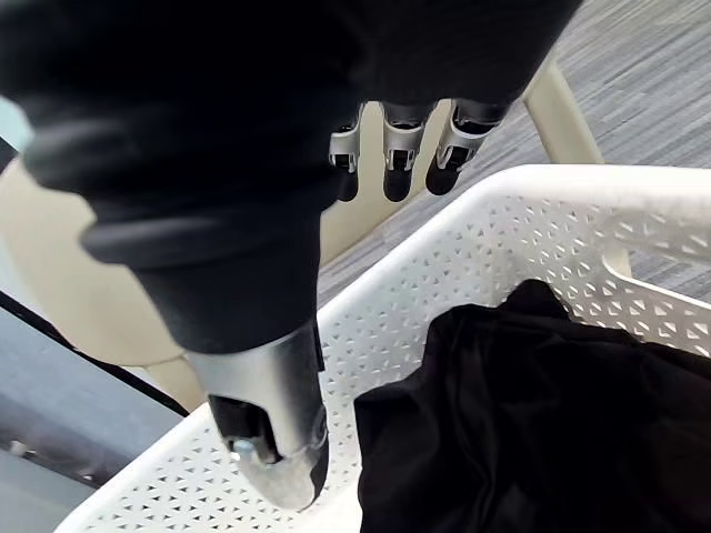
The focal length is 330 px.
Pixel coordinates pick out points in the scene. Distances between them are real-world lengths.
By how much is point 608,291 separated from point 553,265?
0.114ft

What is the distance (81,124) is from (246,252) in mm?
27

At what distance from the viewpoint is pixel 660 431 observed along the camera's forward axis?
116 millimetres

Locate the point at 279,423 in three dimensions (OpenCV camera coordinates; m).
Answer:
(-0.014, 0.030, 0.070)

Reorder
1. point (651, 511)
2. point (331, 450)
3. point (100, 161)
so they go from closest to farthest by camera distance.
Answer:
point (100, 161)
point (651, 511)
point (331, 450)

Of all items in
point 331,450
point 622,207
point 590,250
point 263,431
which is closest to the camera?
point 263,431

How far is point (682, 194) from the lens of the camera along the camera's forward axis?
125 millimetres

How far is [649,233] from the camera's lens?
144 millimetres

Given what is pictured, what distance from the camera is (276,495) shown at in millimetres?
82

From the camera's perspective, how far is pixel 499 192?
0.198m

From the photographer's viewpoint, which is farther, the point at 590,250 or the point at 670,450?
the point at 590,250

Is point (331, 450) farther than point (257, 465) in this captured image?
Yes

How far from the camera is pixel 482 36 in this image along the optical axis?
0.062 metres

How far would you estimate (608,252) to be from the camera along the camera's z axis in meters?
0.169

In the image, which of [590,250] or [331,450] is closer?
[590,250]

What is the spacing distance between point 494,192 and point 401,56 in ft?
0.518

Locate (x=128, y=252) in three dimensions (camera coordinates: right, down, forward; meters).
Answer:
(-0.034, -0.004, 0.053)

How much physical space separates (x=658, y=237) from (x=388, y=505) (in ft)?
0.530

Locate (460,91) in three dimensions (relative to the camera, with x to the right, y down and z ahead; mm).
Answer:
(26, -43, 76)

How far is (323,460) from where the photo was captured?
0.274 ft

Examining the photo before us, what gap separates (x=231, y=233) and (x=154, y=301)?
0.022 meters

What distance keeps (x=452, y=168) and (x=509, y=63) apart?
9.2cm

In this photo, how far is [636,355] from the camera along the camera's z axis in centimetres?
13.6
